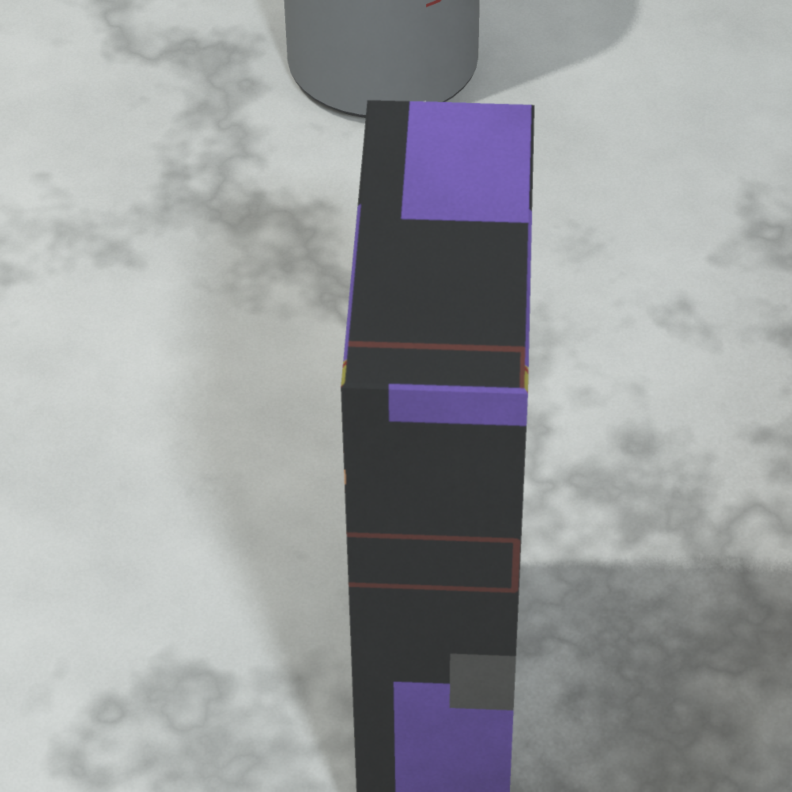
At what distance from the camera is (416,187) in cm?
54.4

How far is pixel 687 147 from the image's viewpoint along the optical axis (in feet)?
2.665

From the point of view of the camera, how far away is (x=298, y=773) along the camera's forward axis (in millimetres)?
647

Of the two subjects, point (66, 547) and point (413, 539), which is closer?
point (413, 539)

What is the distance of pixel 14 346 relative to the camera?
29.67 inches

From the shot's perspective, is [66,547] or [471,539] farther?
[66,547]

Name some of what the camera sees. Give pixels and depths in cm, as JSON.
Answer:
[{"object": "box", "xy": [437, 440], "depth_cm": 51.5}]

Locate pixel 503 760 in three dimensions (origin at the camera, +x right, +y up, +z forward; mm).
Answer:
(27, -91, 603)

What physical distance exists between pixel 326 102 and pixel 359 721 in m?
0.289

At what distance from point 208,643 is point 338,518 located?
5.7cm

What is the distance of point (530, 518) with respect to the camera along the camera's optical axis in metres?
0.706

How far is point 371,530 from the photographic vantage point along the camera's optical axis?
1.766 ft

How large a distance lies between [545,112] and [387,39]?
6.6 cm

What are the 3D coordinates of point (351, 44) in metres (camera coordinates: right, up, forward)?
(-0.015, 0.115, 0.796)

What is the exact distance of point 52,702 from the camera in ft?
2.177

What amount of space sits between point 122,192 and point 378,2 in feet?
0.345

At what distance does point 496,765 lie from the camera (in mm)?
605

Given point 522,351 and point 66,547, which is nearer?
point 522,351
